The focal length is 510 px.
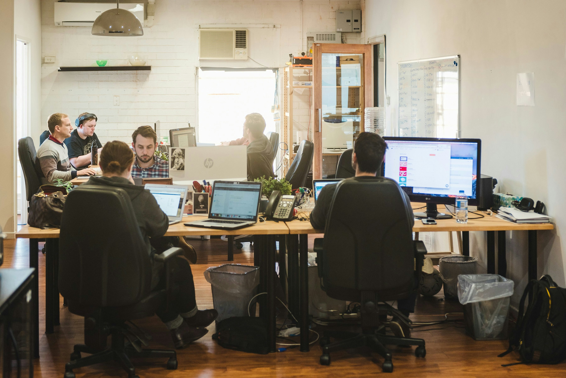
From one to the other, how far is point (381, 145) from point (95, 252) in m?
1.38

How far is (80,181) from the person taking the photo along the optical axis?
436 cm

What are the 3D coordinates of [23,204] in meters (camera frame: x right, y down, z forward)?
(-3.14, 0.19, 6.18)

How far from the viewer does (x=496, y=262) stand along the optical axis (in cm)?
344

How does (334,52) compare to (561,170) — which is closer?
(561,170)

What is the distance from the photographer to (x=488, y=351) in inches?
106

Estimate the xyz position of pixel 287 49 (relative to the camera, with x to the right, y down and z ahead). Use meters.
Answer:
(0.06, -1.93, 7.09)

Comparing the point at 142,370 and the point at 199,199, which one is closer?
the point at 142,370

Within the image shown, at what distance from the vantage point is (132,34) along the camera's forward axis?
14.7 ft

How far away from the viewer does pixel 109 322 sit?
2307 millimetres

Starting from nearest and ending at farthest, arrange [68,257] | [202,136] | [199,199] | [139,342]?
1. [68,257]
2. [139,342]
3. [199,199]
4. [202,136]

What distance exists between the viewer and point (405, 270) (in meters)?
2.37

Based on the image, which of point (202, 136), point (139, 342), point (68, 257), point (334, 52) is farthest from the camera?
point (202, 136)

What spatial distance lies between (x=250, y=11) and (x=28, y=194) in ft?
12.7

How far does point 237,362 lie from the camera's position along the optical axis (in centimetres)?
256

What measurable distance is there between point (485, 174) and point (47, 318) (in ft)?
9.64

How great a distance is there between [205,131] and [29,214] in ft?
16.1

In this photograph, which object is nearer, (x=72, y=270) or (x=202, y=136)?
(x=72, y=270)

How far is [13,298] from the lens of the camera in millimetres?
1349

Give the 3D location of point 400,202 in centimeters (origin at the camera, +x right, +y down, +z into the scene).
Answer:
(53, 6, 229)

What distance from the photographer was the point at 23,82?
6.34 meters

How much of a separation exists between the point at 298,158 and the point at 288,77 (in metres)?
2.44

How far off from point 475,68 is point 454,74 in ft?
1.03
